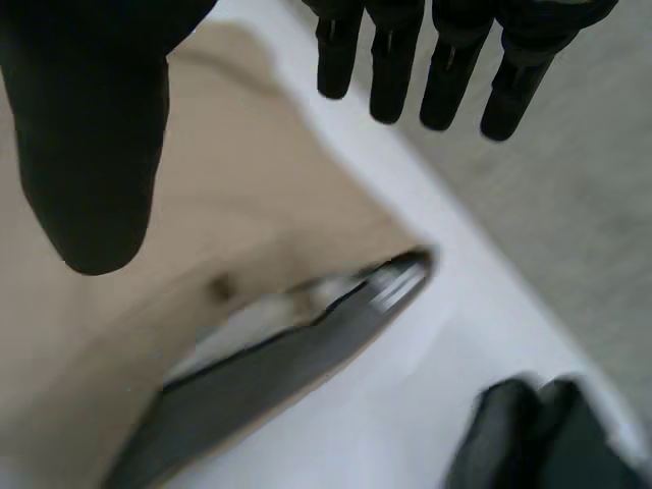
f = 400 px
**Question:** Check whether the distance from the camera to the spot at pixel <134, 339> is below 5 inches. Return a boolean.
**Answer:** false

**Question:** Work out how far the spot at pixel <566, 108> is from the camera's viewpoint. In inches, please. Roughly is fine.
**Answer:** Looks like 22 inches.

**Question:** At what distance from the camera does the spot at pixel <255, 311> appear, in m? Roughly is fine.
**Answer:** Estimated at 0.30 metres.

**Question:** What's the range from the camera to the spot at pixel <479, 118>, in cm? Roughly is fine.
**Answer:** 62 centimetres from the camera.

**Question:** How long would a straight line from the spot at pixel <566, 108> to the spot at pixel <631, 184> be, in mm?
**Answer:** Around 133 millimetres.

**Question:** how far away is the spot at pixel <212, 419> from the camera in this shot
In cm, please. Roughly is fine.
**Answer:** Around 23 centimetres.

